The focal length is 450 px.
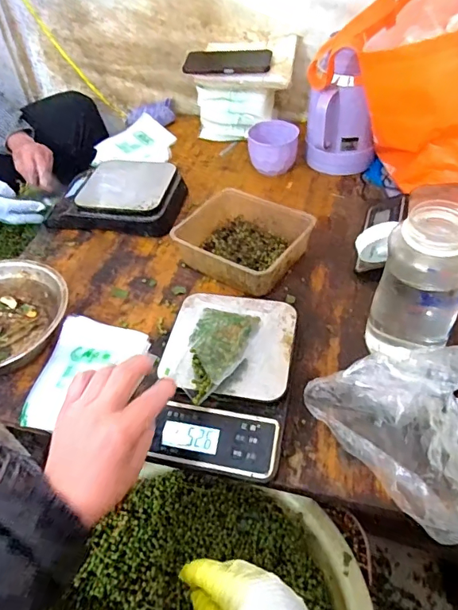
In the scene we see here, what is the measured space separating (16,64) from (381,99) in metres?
0.883

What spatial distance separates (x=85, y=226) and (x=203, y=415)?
0.440 metres

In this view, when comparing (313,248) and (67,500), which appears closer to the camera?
(67,500)

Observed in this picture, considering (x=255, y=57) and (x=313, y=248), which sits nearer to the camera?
(x=313, y=248)

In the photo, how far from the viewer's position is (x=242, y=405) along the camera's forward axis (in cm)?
49.0

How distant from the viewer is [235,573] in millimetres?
358

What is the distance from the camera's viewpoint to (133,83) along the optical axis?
104.7 cm

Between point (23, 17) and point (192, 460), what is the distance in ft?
3.367

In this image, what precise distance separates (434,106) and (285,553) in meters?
0.607

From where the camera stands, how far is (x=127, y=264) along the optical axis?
2.353ft

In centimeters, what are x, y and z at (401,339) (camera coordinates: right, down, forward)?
(19.5, 3.9, 51.2)

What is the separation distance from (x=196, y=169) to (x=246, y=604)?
731mm

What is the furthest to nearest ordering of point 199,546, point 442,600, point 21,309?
1. point 442,600
2. point 21,309
3. point 199,546

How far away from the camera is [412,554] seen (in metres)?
0.782

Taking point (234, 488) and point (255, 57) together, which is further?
point (255, 57)

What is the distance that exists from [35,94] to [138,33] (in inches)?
13.46

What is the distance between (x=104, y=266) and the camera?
720 millimetres

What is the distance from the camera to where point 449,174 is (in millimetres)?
676

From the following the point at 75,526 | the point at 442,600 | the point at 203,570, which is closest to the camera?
the point at 75,526

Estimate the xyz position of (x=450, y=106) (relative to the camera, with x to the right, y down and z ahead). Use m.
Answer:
(0.298, -0.268, 0.611)

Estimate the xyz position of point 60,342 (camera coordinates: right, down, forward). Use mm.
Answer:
(-220, 49, 592)

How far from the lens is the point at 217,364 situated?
477 mm

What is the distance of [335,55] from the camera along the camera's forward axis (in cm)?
70.4
